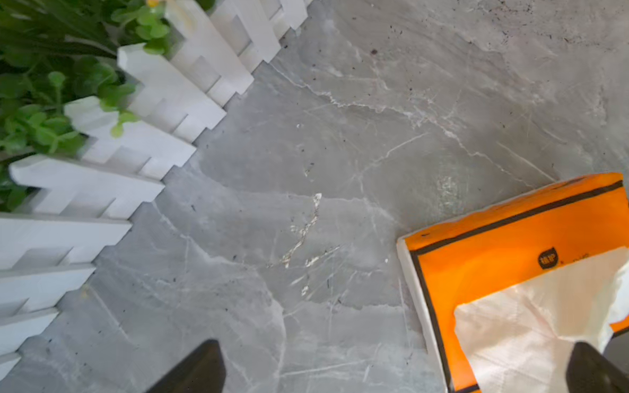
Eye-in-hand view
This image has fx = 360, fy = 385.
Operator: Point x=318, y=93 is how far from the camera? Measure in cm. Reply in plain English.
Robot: From the viewpoint of this photo, point x=318, y=93 is 31.4 cm away.
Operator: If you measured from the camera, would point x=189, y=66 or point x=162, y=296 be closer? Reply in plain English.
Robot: When point x=189, y=66 and point x=162, y=296 are compared by distance to the camera, the closer is point x=189, y=66.
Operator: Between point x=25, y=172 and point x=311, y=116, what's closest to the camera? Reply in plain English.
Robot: Of point x=25, y=172 and point x=311, y=116, nearest the camera position is point x=25, y=172.
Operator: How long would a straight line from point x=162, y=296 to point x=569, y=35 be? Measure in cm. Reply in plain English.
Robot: Measured in 3D, the distance from point x=162, y=296 to point x=569, y=35 is 41.5 cm.
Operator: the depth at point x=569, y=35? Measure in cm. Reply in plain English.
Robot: In camera coordinates, point x=569, y=35 has a depth of 28.5 cm.
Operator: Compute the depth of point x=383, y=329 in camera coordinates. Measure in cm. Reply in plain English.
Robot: The estimated depth of point x=383, y=329 from the camera is 28.6 cm.
